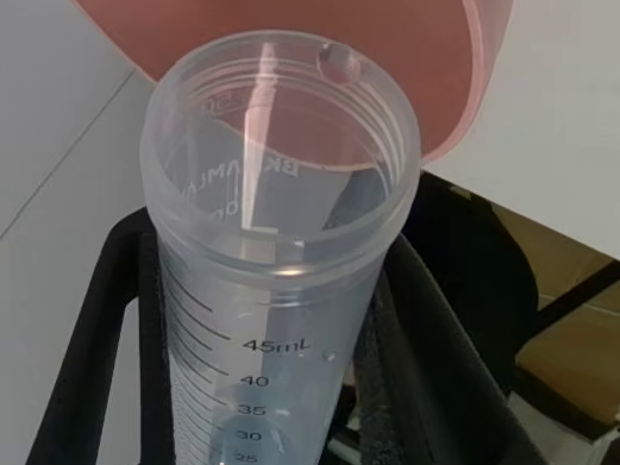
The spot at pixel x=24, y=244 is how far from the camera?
Around 401 millimeters.

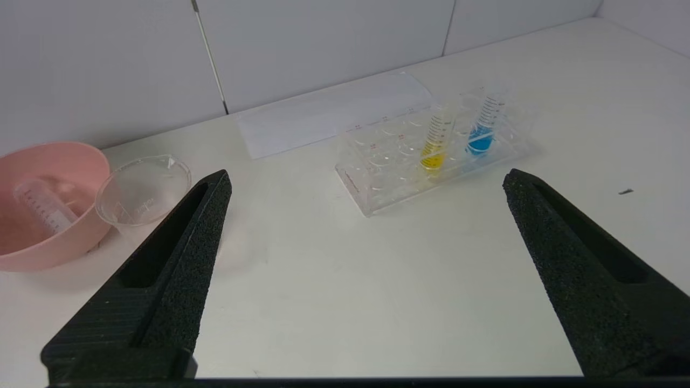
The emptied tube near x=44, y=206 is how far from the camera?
Around 394 millimeters.

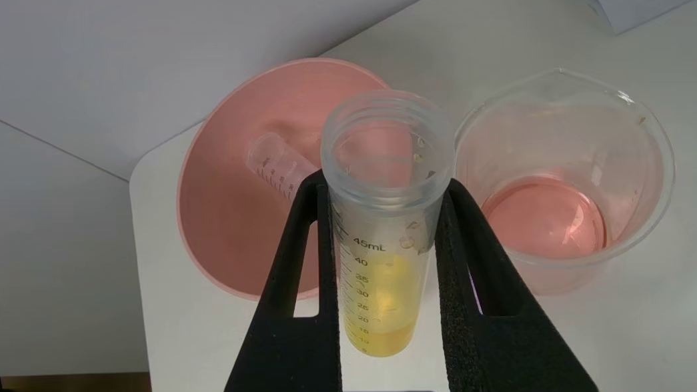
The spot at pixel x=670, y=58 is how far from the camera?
Around 266 millimeters.

